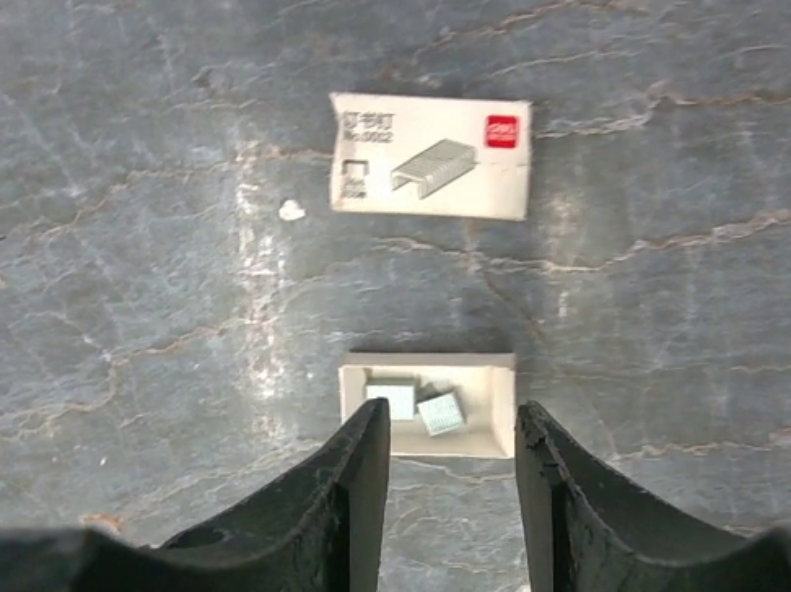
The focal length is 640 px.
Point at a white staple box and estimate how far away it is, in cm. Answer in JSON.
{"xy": [430, 155], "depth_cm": 16.9}
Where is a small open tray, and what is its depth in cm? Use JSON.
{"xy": [427, 405], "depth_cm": 20.2}
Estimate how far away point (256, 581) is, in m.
0.05
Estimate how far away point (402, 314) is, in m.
0.20
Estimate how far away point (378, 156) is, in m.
0.17
